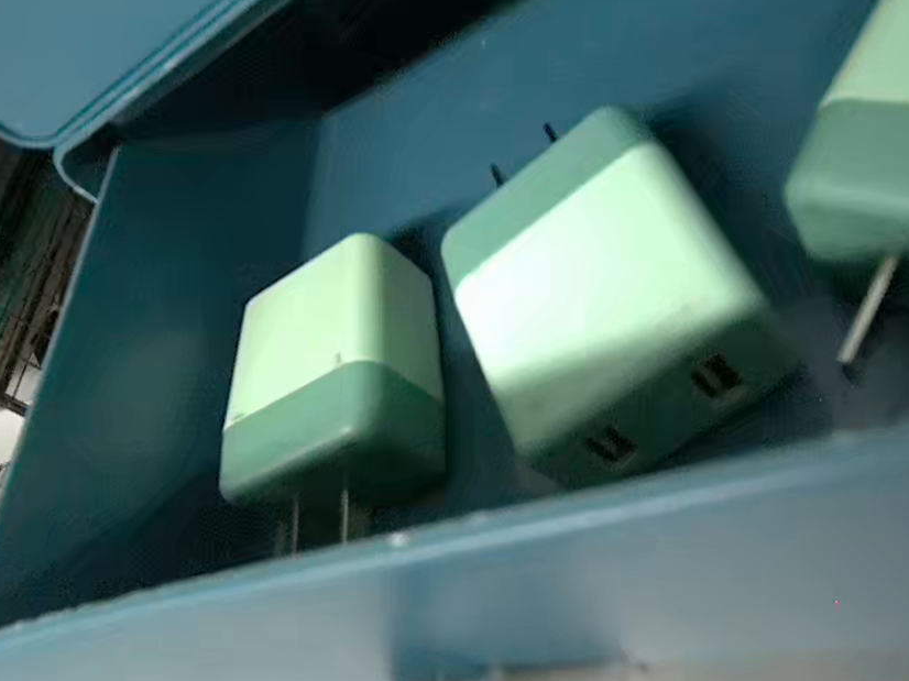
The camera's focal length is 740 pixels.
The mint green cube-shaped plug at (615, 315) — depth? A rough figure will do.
Approx. 4 in.
